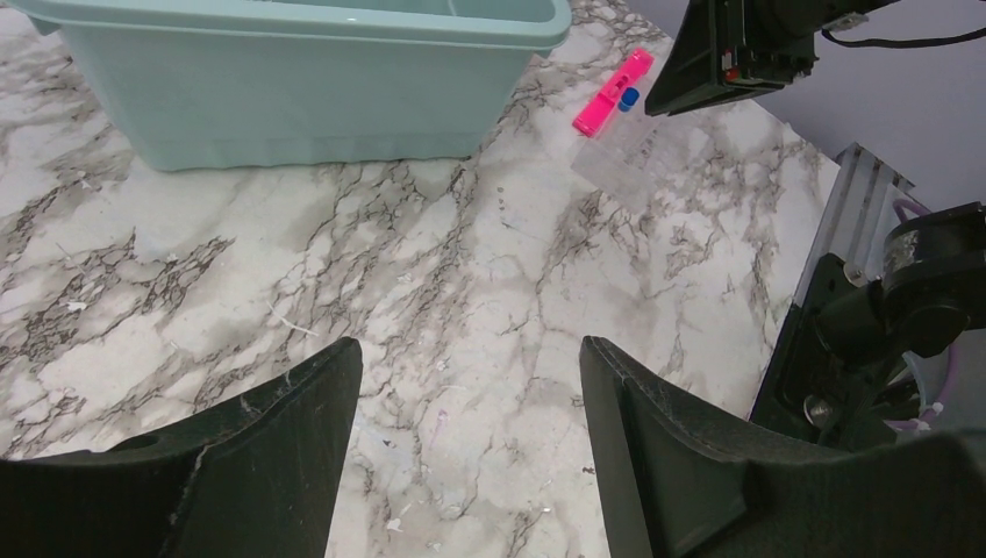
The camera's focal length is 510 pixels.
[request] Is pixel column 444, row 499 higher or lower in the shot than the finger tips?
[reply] lower
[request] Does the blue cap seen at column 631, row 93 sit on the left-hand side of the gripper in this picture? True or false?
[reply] false
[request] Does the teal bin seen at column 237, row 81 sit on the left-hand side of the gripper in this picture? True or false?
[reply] true
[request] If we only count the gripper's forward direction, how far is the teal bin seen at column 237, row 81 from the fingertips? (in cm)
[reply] 18.5 cm
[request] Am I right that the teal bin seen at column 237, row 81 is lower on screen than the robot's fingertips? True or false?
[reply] false
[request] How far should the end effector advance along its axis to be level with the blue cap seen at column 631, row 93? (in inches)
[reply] 15.5 in
